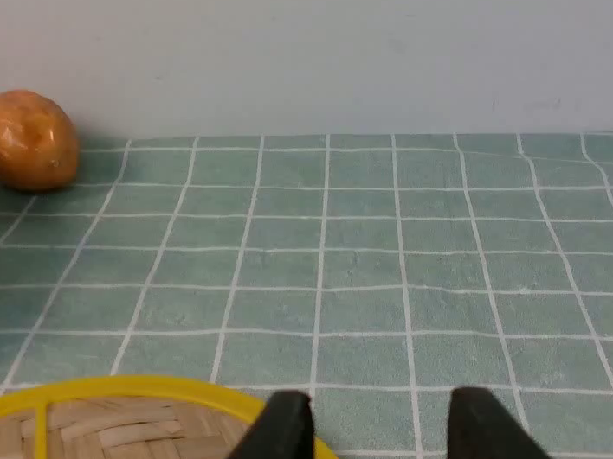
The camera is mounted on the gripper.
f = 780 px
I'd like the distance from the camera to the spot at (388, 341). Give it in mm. Maybe 369 mm.
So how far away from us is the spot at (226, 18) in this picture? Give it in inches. It's 20.7 in away.
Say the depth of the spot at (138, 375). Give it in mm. Approximately 336 mm.
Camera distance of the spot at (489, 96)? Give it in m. Roughly 0.548 m from the viewpoint.
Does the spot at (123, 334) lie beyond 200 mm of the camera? yes
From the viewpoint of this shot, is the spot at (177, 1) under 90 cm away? yes
